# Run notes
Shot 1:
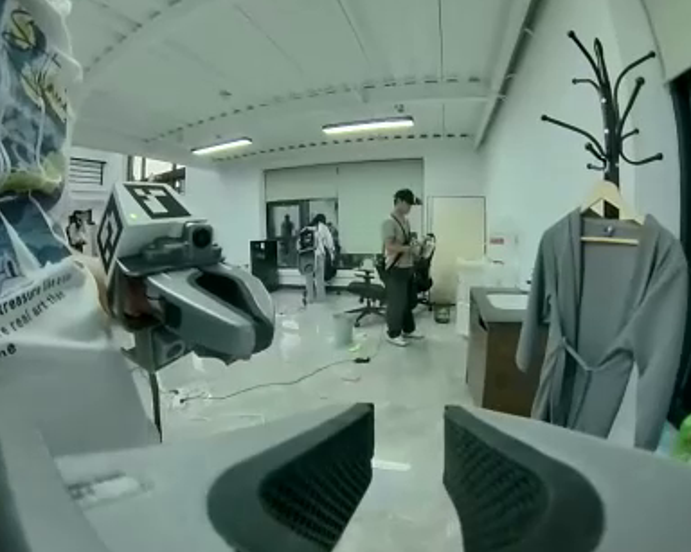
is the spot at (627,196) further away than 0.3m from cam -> Yes.
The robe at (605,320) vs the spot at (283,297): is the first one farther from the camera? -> No.
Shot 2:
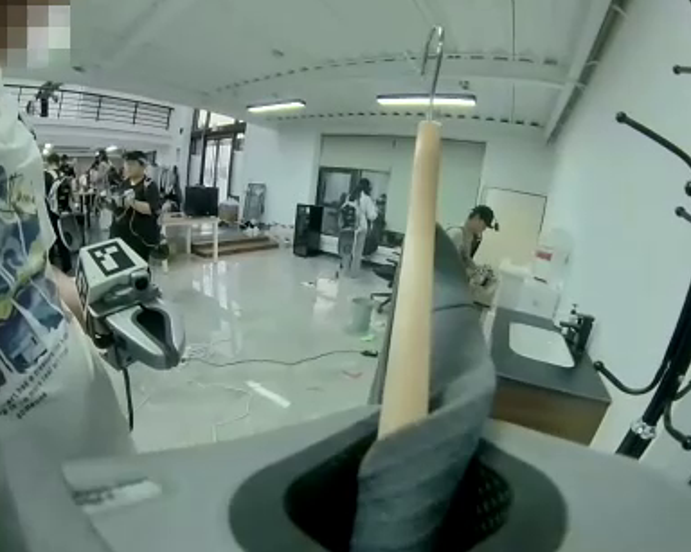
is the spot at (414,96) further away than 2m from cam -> Yes.
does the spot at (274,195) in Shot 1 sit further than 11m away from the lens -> No.
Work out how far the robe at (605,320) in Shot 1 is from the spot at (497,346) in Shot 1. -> 0.64m.
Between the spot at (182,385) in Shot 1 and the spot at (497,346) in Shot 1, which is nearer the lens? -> The spot at (497,346) in Shot 1.
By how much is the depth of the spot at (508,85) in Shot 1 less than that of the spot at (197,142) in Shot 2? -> 3.69m.
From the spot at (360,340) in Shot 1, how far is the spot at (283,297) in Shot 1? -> 2.25m.
